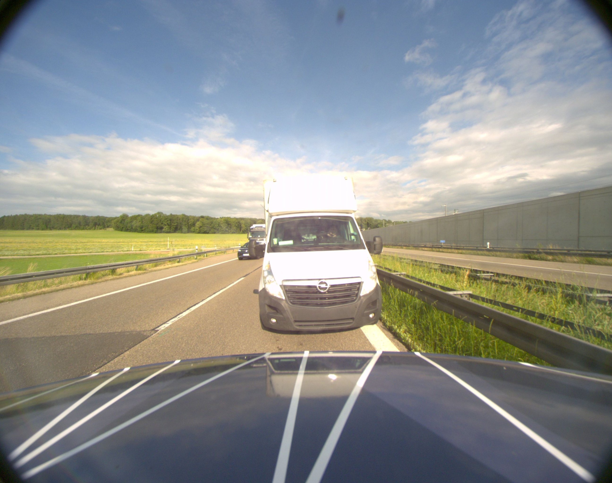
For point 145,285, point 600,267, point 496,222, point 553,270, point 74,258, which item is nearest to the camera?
point 145,285

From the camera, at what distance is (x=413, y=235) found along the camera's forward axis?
48.0m

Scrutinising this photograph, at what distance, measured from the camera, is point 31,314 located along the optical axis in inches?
225

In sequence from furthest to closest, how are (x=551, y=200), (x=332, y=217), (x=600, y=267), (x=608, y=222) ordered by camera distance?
(x=551, y=200)
(x=608, y=222)
(x=600, y=267)
(x=332, y=217)

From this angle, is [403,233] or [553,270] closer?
[553,270]

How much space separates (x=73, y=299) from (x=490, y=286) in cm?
1215

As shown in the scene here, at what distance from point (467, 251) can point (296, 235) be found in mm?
26861

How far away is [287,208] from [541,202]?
3073cm

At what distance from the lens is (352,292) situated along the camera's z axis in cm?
306

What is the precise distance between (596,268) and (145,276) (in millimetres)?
25661

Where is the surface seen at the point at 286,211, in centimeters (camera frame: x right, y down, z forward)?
(-42, -63, 427)

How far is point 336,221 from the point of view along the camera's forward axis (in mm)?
4463

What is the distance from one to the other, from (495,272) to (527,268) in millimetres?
3418

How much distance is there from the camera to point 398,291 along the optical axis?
14.9ft

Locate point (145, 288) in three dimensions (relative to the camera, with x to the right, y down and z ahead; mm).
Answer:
(-6513, 1792, 8633)

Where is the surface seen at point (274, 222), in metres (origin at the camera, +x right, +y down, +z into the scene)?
(-0.67, -0.45, 4.40)

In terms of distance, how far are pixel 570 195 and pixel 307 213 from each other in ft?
95.5

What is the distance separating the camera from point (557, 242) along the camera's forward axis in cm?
2092

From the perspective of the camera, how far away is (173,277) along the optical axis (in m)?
11.2

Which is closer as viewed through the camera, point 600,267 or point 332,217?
point 332,217

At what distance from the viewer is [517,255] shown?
18.7 metres

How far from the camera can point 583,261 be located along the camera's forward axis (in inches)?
567

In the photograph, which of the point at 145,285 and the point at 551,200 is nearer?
the point at 145,285
